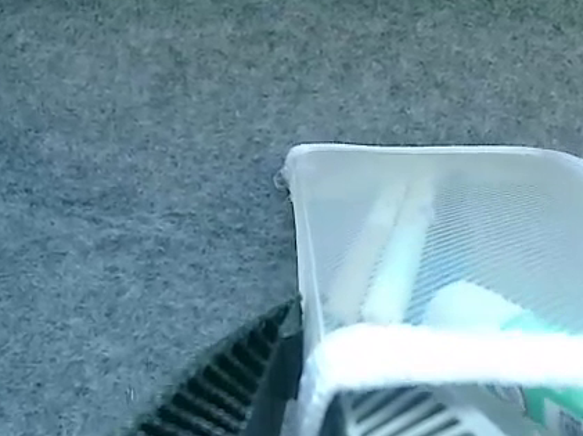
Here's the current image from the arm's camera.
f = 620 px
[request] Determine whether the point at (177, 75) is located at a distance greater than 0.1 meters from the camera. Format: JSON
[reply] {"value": true}
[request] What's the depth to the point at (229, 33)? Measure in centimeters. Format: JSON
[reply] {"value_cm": 31.6}
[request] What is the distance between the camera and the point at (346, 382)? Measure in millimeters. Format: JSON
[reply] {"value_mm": 100}
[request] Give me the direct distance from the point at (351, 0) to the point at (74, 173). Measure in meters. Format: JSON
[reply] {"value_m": 0.161}
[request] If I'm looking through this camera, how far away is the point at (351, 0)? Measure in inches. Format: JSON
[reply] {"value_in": 12.6}
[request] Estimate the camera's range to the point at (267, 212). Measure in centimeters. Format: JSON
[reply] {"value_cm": 28.8}
